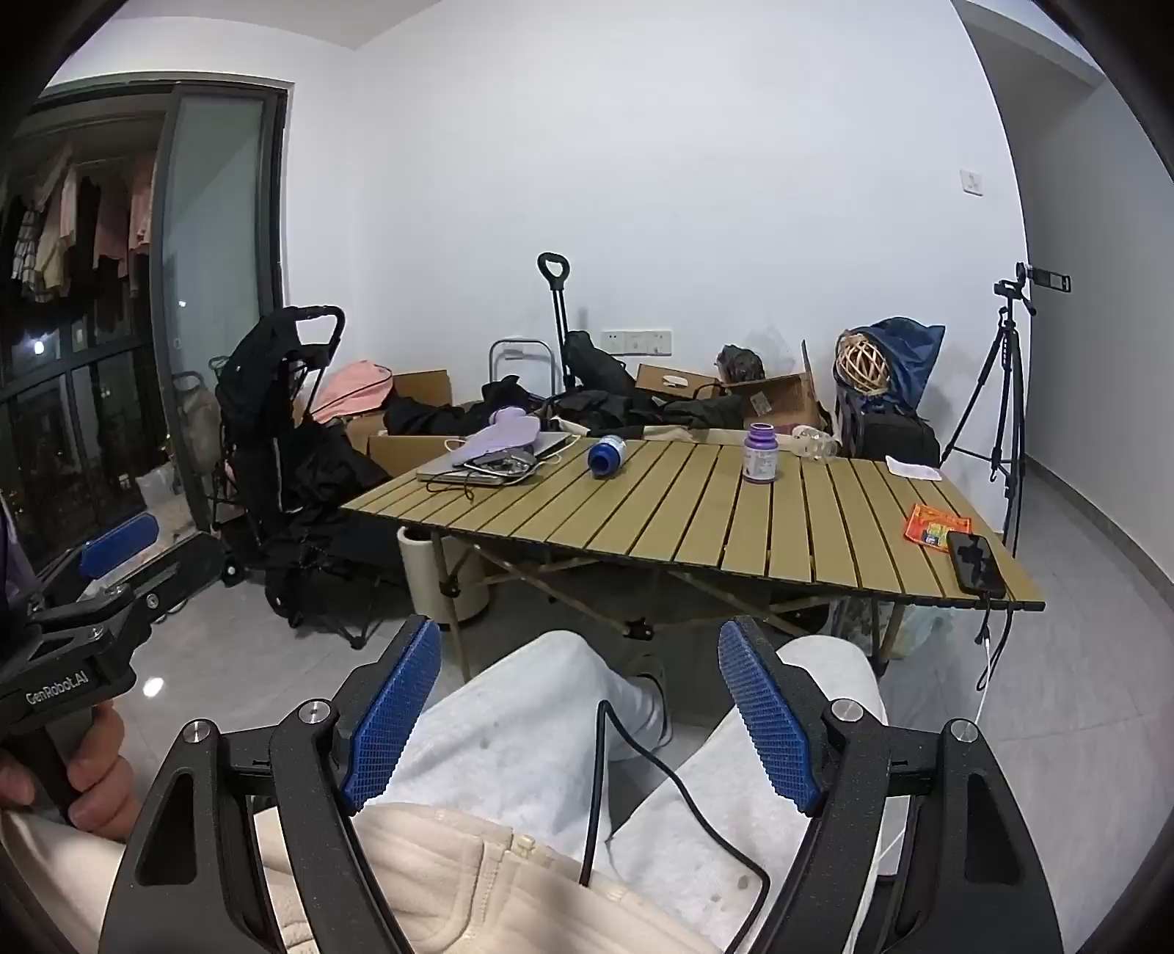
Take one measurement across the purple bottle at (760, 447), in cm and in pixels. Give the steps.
True size ≈ 10.5 cm
Opposite edges: (759, 482), (761, 422)
Apparent size = √((761 - 759)² + (482 - 422)²) = 60 px
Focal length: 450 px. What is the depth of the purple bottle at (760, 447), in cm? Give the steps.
Depth = focal length · true size / apparent size = 450 · 10.5 / 60 = 78.8 cm
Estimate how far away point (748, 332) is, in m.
1.351
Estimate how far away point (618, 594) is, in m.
0.759
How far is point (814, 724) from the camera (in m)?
0.073
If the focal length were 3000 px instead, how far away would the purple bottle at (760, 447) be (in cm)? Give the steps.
Depth = focal length · true size / apparent size = 3000 · 10.5 / 60 = 525.0 cm
